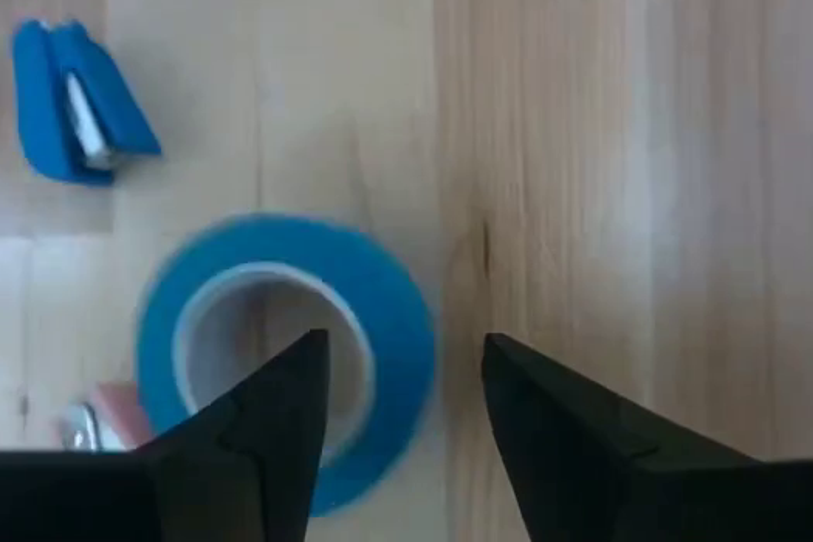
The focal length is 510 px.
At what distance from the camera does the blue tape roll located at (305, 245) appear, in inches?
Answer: 4.2in
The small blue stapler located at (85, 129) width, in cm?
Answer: 2.8cm
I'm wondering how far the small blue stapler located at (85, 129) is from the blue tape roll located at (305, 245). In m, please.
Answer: 0.064m
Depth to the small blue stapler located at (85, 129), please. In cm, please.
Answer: 12.1cm
